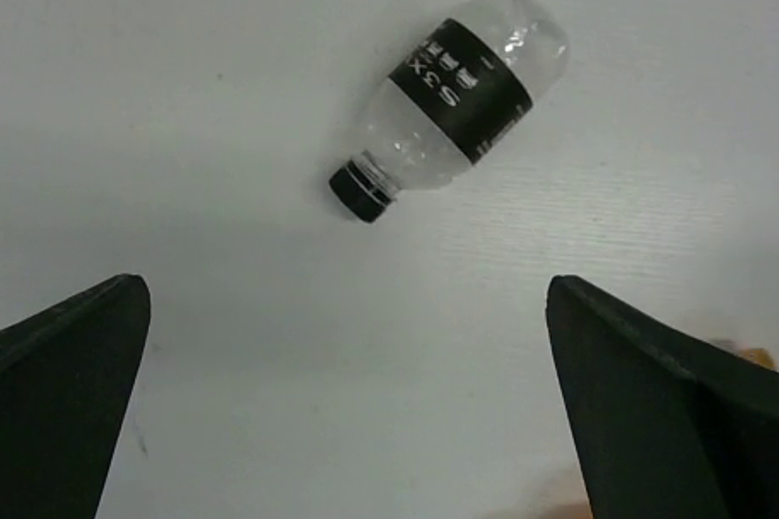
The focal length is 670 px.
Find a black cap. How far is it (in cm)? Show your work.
Location: (364, 198)
Edge pixels: (337, 171), (380, 213)
Size in the image = sqrt((380 - 337)^2 + (213 - 171)^2) = 60 px
Real size: about 2.9 cm
Distance = focal length * real size / size in the image = 670 * 2.9 / 60 = 32.4 cm
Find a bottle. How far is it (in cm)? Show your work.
Location: (463, 87)
Edge pixels: (345, 205), (542, 8)
Size in the image = sqrt((542 - 345)^2 + (205 - 8)^2) = 279 px
Real size: about 12.9 cm
Distance = focal length * real size / size in the image = 670 * 12.9 / 279 = 31.0 cm
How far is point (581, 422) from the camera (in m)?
0.127
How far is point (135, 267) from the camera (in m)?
0.360
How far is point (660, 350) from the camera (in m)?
0.096
